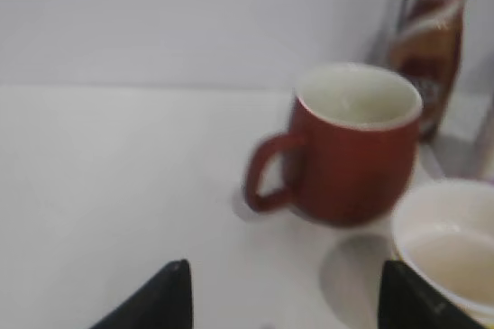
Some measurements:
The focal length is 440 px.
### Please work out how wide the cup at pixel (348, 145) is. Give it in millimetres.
Maybe 83 millimetres.

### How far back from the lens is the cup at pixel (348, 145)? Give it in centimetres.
Close to 25.2 centimetres.

